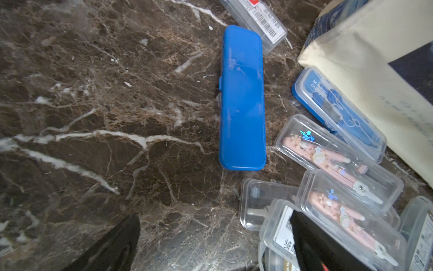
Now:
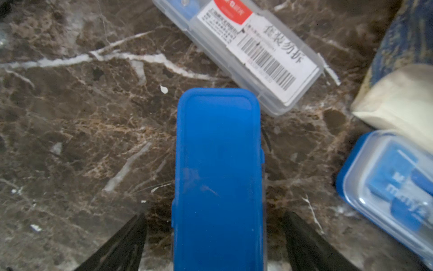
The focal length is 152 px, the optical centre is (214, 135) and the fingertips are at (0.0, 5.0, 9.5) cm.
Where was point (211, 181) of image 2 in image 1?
[242, 67]
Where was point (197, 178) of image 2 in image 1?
[235, 63]
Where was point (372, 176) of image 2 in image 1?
[305, 81]
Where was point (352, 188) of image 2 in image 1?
[298, 87]
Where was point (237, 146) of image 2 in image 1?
[253, 53]
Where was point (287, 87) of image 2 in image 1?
[273, 36]
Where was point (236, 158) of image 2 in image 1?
[253, 57]
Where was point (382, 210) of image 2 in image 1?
[309, 96]
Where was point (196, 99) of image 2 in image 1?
[234, 30]
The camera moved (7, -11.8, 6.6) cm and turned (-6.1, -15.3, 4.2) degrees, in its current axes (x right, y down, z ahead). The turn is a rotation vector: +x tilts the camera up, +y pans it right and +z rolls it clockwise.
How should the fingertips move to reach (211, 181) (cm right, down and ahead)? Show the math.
Match in image 1: (242, 67)
Lens distortion: small, but non-square pixels can throw off triangulation
Depth by eye ≈ 8.2 cm
Right of the camera ≈ -0.2 cm
Down from the camera ≈ 2.3 cm
Offset = (right, down, depth) − fingertips = (-0.2, 2.3, 8.2) − (0.0, 5.0, 9.5) = (-0.2, -2.7, -1.3) cm
Between the fingers? no
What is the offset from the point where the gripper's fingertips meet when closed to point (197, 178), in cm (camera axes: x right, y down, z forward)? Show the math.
Match in image 1: (235, 63)
Lens distortion: small, but non-square pixels can throw off triangulation
Depth by eye ≈ 8.2 cm
Right of the camera = (x − centre x) × depth ÷ focal length = (197 − 214) × 8.2 ÷ 152 = -0.9 cm
Down from the camera = (y − centre y) × depth ÷ focal length = (178 − 135) × 8.2 ÷ 152 = 2.3 cm
Offset = (right, down, depth) − fingertips = (-0.9, 2.3, 8.2) − (0.0, 5.0, 9.5) = (-0.9, -2.7, -1.3) cm
Between the fingers? no
